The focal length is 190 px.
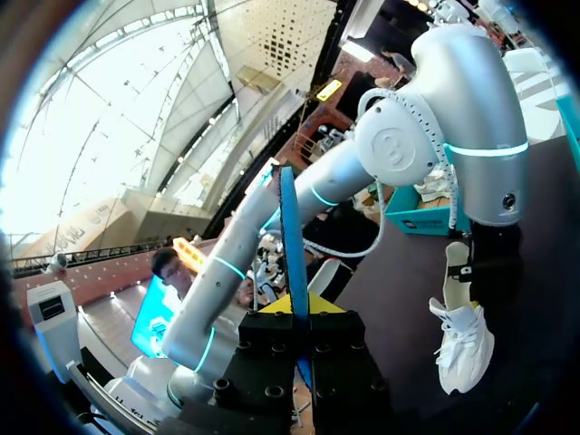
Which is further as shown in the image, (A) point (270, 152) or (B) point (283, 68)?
(A) point (270, 152)

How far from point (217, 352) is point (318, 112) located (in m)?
7.451

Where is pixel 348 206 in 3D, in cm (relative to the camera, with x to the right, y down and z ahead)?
(44.7, -16.4, 182.3)

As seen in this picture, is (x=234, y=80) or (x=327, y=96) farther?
(x=327, y=96)

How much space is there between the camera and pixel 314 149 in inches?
269.54

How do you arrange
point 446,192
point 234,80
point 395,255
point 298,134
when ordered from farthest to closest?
1. point 298,134
2. point 234,80
3. point 395,255
4. point 446,192

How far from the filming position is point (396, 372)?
351 millimetres

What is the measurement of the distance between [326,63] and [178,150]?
5471 millimetres

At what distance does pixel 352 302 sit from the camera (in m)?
0.796

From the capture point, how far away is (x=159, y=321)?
1090 millimetres

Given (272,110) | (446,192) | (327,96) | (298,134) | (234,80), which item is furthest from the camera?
(298,134)

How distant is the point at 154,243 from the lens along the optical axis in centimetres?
476.5

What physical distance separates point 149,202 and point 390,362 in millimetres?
6183

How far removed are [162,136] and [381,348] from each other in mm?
5640

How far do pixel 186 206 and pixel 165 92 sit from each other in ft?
13.478

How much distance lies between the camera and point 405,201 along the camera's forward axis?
75.0 centimetres

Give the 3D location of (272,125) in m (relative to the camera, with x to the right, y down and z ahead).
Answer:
(-1.185, -3.823, 6.736)

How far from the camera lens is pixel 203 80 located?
347.3 cm

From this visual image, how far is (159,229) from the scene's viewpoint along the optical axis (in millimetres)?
4965

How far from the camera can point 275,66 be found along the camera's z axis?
4.601 m

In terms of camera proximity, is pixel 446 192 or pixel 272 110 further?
pixel 272 110

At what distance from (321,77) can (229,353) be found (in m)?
7.195

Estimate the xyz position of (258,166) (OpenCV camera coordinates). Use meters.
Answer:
(-1.720, -2.227, 7.137)
